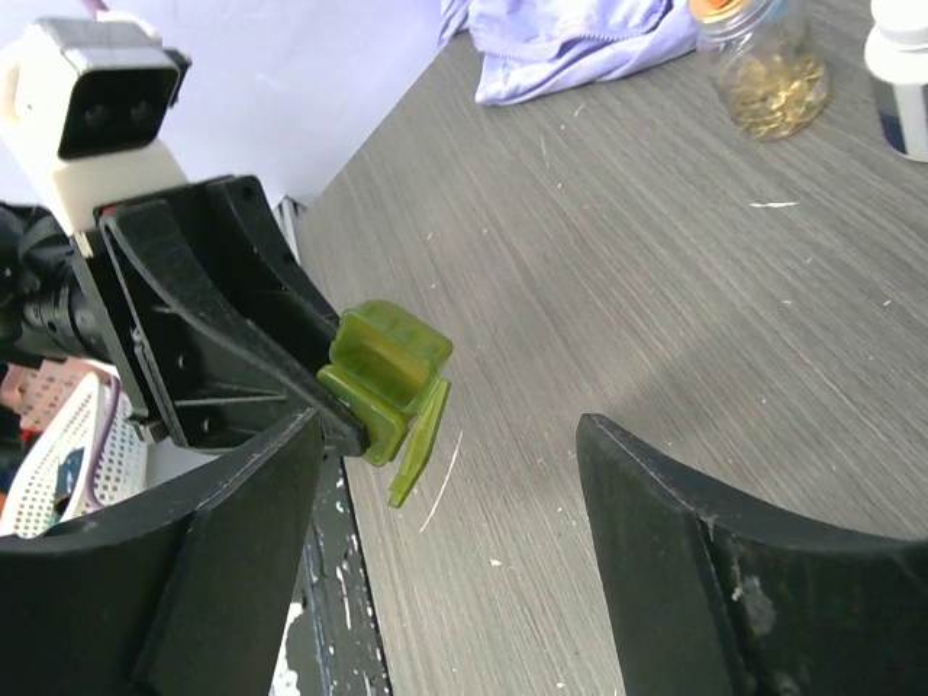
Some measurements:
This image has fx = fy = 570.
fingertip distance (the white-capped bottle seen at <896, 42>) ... 9.5 in
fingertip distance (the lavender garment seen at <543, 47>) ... 17.0 in
